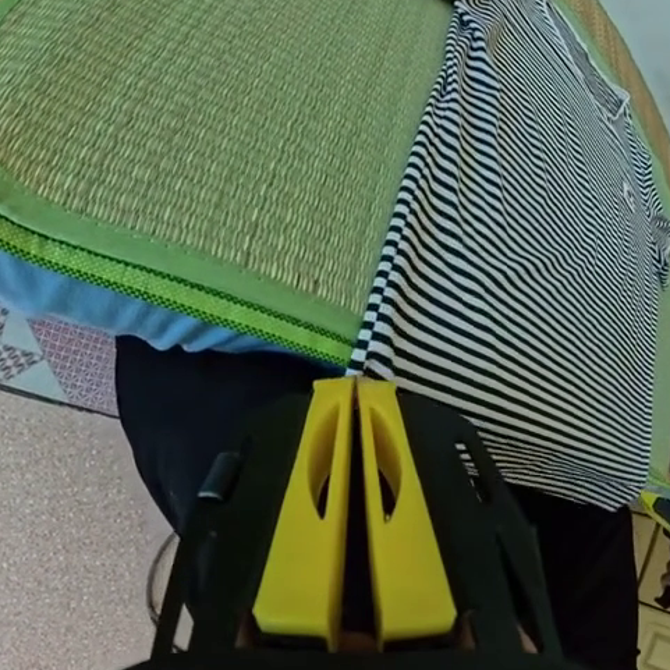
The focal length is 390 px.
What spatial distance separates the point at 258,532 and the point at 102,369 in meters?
0.659

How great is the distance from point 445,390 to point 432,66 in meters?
0.251

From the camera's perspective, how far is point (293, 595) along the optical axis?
5.9 cm

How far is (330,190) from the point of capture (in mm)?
206

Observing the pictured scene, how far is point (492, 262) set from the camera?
0.281 meters

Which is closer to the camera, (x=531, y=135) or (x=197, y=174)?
(x=197, y=174)

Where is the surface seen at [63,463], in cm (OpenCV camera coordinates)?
(-46.8, 19.8, 55.6)

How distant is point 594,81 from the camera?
48.9cm

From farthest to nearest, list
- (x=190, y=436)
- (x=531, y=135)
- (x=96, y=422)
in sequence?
(x=96, y=422), (x=531, y=135), (x=190, y=436)

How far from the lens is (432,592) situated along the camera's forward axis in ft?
0.192

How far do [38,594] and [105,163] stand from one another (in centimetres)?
77.0

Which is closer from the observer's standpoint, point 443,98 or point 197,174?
point 197,174

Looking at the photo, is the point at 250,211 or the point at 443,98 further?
the point at 443,98

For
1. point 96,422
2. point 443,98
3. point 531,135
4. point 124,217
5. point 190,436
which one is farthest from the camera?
point 96,422

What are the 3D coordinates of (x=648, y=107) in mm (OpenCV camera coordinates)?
(765, -616, 717)

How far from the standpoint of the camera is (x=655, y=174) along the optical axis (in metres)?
0.680

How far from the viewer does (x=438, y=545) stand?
6.7cm

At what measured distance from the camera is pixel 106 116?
0.147 meters

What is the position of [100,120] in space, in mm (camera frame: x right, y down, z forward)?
(-103, -98, 146)

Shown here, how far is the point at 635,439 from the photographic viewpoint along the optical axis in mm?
481

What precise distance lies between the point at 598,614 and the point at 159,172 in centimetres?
65.2

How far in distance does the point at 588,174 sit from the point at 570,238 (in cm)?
13.8

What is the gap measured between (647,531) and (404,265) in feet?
6.585
